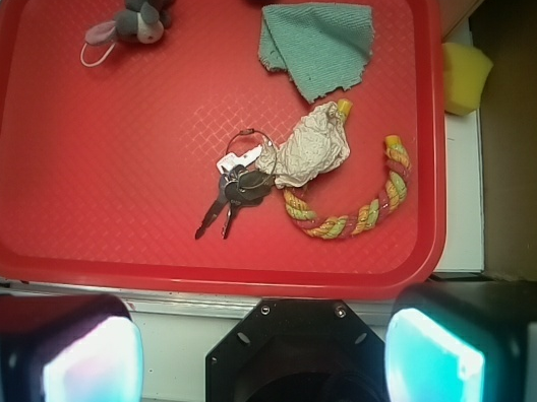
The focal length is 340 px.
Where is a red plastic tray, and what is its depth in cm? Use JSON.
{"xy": [4, 231], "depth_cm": 27.4}
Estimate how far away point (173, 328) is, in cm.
26.4
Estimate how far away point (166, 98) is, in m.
0.280
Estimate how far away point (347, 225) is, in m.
0.258
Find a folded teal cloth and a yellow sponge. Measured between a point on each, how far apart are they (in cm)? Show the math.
Folded teal cloth: at (320, 43), depth ≈ 26.6 cm
Yellow sponge: at (465, 76), depth ≈ 25.7 cm
Gap across the image ≈ 11.8 cm
Depth gap = 26.6 − 25.7 = 0.9 cm
Distance = √(gap across the image² + depth gap²) = √(11.8² + 0.9²) = 11.8 cm
